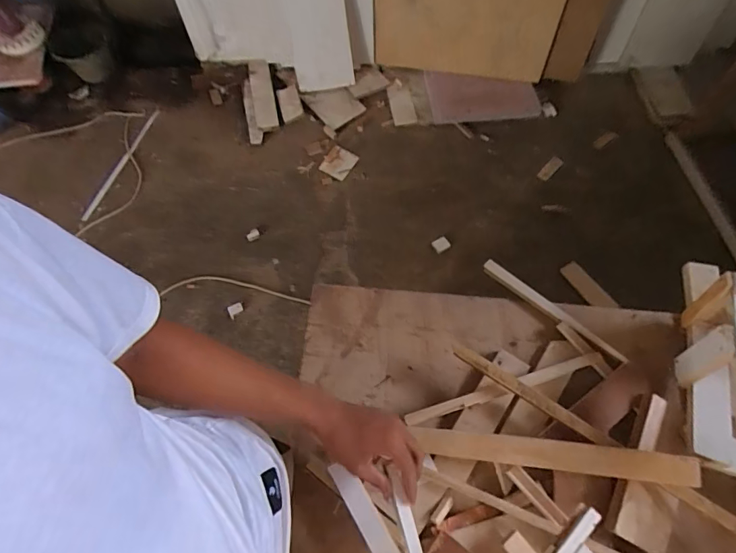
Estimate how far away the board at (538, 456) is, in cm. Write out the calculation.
Edges: (414, 436), (701, 473)
True span ~ 39.5 cm
Apparent span = sqrt((701 - 414)**2 + (473 - 436)**2) = 289 px
Focal length ~ 430 px
Distance from the camera = focal length * true span / apparent span = 430 * 39.5 / 289 = 58.8 cm
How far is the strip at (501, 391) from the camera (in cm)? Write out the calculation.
Edges: (405, 421), (600, 356)
True span ~ 31.1 cm
Apparent span = sqrt((600 - 405)**2 + (421 - 356)**2) = 206 px
Distance from the camera = focal length * true span / apparent span = 430 * 31.1 / 206 = 64.9 cm
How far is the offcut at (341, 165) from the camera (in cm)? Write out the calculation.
Edges: (325, 155), (351, 170)
True span ~ 12.7 cm
Apparent span = sqrt((351 - 325)**2 + (170 - 155)**2) = 30 px
Distance from the camera = focal length * true span / apparent span = 430 * 12.7 / 30 = 182.0 cm
